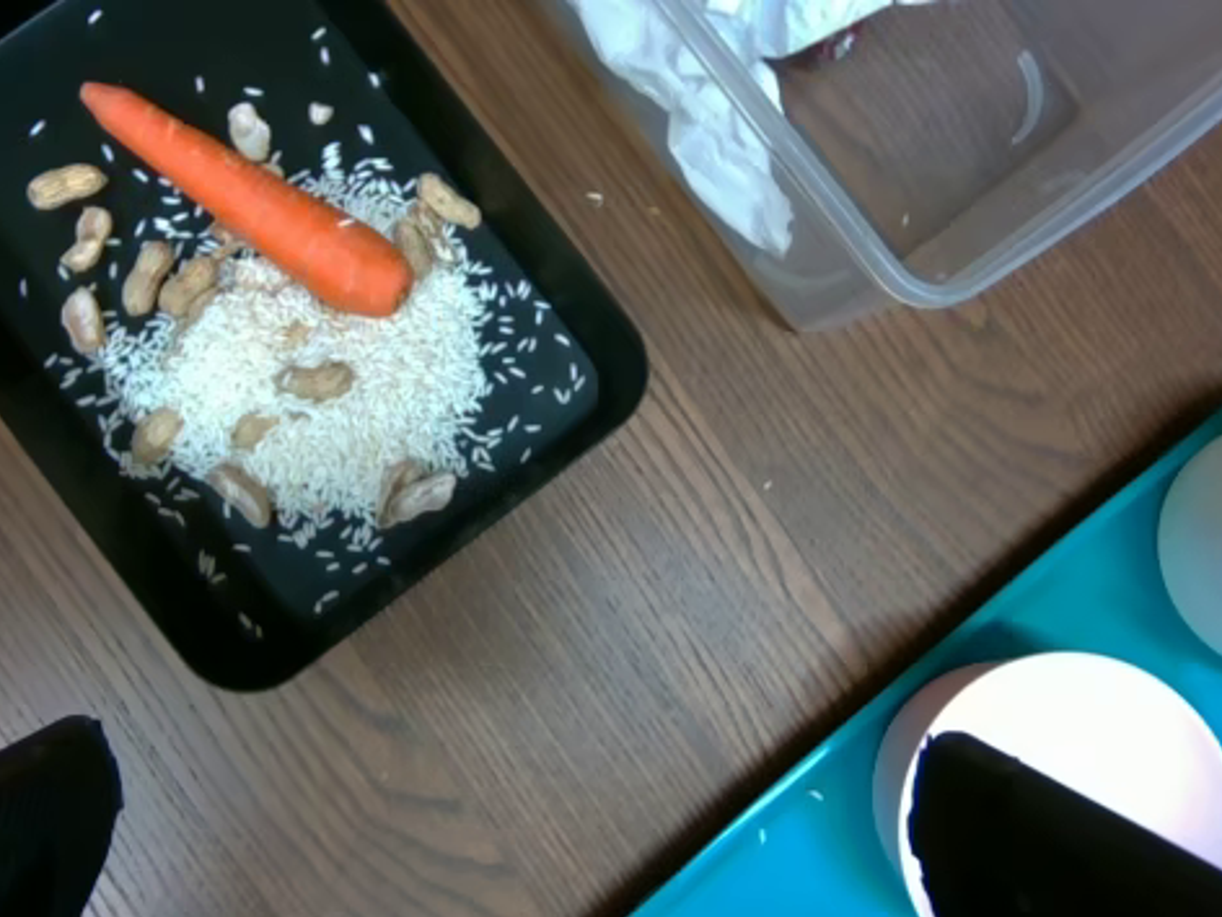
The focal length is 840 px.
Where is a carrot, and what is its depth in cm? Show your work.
Location: (335, 255)
Opposite edges: (109, 86), (399, 303)
Size in the image = √((399 - 109)² + (303 - 86)²) = 362 px
Real size ≈ 13.0 cm
Depth = focal length · real size / size in the image = 840 · 13.0 / 362 = 30.2 cm
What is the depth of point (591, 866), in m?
0.32
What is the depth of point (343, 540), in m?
0.31
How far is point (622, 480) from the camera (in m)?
0.33
